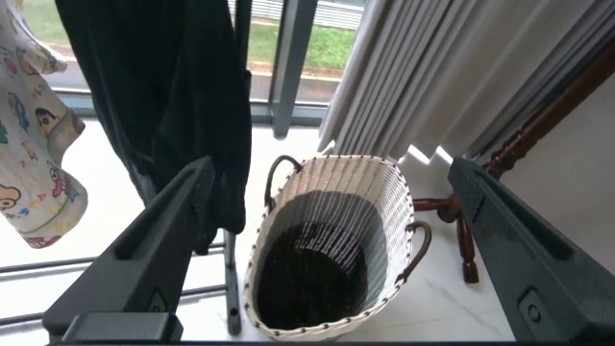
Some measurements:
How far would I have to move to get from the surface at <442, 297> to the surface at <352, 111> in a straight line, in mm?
770 millimeters.

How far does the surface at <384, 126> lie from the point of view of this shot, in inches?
52 inches.

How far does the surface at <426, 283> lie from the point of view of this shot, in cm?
113 centimeters.

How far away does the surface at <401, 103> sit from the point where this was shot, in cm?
120 centimeters.

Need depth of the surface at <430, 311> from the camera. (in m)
1.06 meters.

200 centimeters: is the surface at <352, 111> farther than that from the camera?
No.

